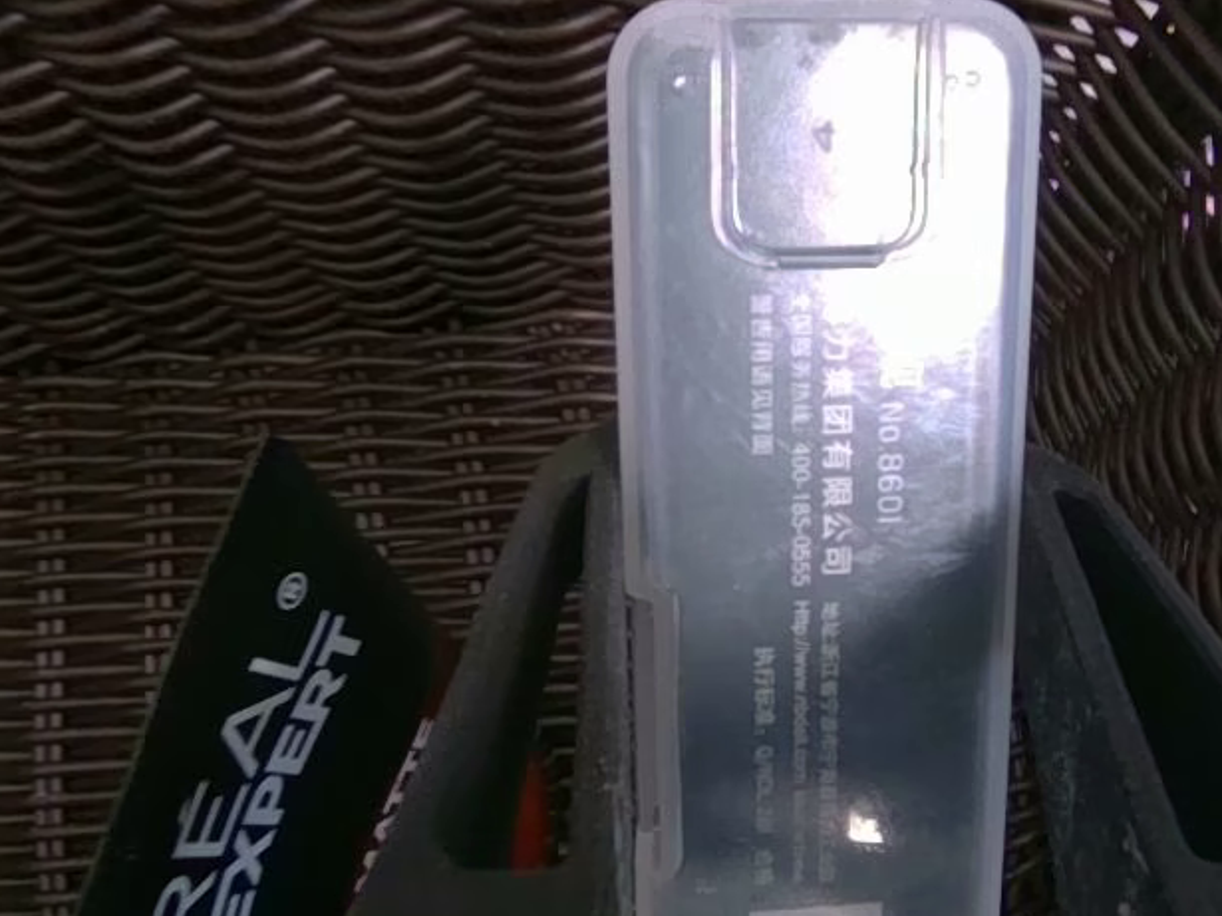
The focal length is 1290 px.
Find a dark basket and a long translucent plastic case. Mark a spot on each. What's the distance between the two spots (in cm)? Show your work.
Dark basket: at (6, 177), depth ≈ 20.5 cm
Long translucent plastic case: at (819, 108), depth ≈ 12.7 cm
Difference across the image ≈ 12.6 cm
Depth difference = 20.5 - 12.7 = 7.8 cm
Total distance = √(difference across the image² + depth difference²) = √(12.6² + 7.8²) = 14.8 cm
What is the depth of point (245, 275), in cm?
23.6
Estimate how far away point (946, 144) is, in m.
0.13
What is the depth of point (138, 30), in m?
0.18
